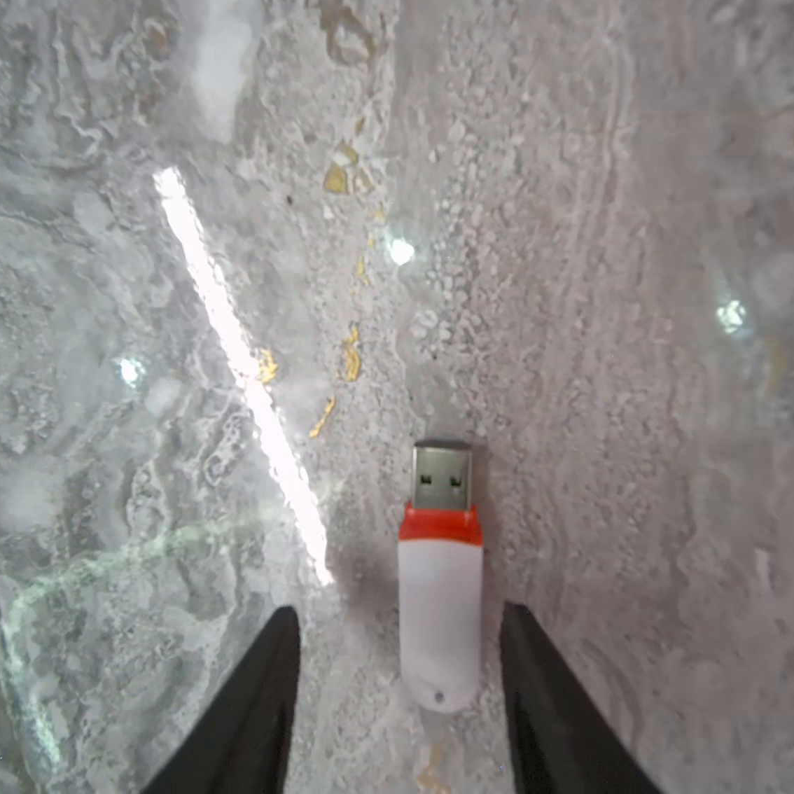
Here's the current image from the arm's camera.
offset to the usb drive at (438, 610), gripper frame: 0.8 centimeters to the right, 0.3 centimeters up, 0.4 centimeters forward.
